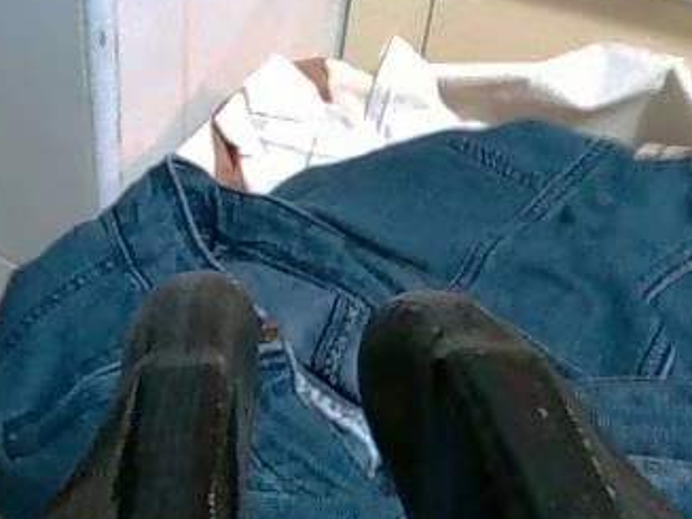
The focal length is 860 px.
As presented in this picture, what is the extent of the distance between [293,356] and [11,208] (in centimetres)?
27.3

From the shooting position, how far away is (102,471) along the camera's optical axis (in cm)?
6.4

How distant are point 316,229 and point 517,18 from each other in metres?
0.246

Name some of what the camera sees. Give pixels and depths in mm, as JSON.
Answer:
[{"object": "jeans", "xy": [561, 276], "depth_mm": 332}]

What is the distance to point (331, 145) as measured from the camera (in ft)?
1.434

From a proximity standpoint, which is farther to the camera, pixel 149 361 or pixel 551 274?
pixel 551 274

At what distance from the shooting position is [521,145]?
38.0 centimetres

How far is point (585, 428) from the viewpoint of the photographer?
2.90 inches

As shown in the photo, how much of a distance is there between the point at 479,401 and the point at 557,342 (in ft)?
0.795

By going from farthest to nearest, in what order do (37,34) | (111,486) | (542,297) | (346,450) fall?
1. (37,34)
2. (542,297)
3. (346,450)
4. (111,486)

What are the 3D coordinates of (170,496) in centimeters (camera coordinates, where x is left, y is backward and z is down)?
(1.3, -6.2, 1.8)

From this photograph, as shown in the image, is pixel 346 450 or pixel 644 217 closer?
pixel 346 450

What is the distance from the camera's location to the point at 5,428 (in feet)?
0.894

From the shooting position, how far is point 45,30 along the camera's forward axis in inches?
16.23

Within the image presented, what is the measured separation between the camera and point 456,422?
75mm

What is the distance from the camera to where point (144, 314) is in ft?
0.311

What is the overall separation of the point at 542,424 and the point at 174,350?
3.5 cm

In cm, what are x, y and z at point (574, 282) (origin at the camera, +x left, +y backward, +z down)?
(-8.4, -33.1, 0.9)
